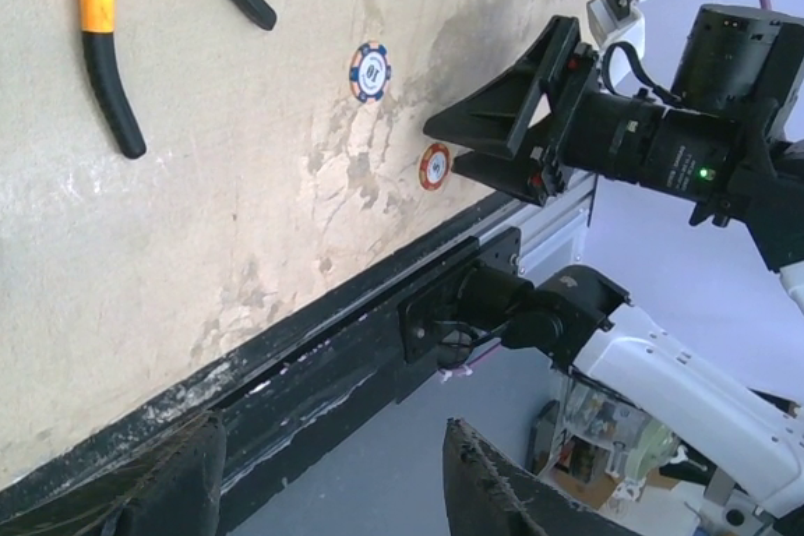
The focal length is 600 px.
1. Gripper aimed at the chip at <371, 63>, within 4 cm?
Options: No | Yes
No
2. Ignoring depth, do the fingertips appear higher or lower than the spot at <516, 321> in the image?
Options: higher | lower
lower
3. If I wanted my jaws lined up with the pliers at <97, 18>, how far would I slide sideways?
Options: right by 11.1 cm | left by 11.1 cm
left by 11.1 cm
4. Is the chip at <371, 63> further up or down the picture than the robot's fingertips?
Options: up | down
up
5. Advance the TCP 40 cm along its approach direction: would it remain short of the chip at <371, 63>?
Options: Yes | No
No
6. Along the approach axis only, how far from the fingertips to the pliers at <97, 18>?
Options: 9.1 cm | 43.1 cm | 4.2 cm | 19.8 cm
19.8 cm
